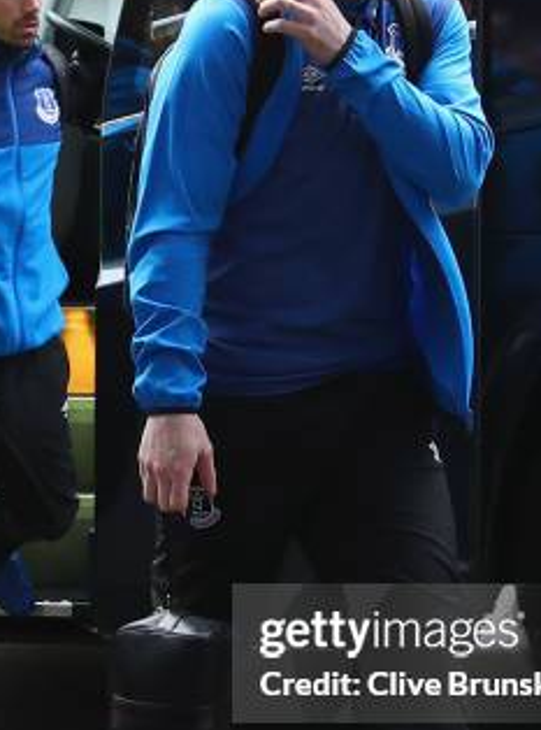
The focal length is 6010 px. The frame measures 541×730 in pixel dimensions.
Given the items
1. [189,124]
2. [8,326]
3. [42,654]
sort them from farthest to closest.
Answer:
[42,654] → [8,326] → [189,124]

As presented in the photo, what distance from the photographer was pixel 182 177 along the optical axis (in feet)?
29.7

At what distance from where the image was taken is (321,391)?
370 inches

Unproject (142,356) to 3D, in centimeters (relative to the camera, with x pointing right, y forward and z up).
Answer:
(-19, 907, 1)

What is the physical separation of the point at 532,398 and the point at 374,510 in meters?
3.69

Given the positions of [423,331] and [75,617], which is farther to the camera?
[75,617]

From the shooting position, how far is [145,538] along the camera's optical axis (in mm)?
12959

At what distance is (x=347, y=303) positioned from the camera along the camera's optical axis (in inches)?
368

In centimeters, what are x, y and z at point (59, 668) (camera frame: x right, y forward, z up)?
(-58, 1640, -83)

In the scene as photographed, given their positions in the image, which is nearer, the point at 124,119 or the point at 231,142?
the point at 231,142

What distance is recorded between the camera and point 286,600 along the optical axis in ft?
33.5

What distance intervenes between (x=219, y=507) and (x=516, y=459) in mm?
3862

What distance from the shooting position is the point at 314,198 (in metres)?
9.26

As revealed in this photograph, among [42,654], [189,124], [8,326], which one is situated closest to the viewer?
[189,124]

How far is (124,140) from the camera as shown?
12.8m

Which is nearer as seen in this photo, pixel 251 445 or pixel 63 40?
pixel 251 445

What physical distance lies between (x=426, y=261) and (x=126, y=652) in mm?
820

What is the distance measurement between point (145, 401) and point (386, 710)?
2.08 feet

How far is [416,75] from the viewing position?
9.34 meters

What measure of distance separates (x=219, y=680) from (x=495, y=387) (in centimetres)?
350

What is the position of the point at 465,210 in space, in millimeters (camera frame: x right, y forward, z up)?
(413, 12736, 327)

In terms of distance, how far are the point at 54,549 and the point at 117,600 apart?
683mm

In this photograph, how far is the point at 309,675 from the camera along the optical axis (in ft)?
42.4
